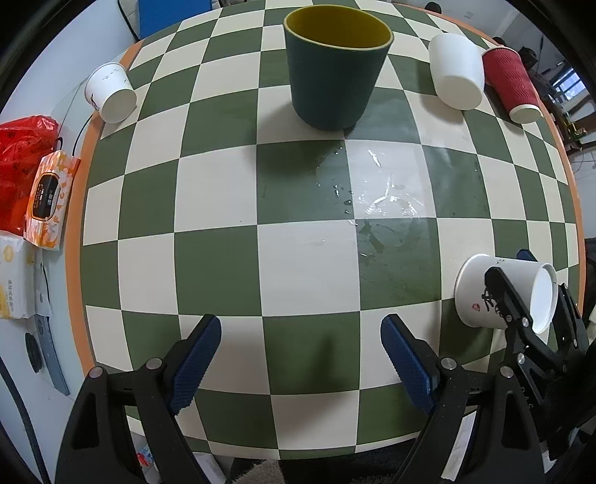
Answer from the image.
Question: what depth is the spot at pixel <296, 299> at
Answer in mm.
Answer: 182mm

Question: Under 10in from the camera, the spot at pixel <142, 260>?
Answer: yes

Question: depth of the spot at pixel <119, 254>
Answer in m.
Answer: 0.188m

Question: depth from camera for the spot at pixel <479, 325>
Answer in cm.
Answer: 15.3cm

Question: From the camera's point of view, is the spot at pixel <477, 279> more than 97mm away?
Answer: yes

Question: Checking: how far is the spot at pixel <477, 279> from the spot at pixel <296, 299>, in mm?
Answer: 161mm

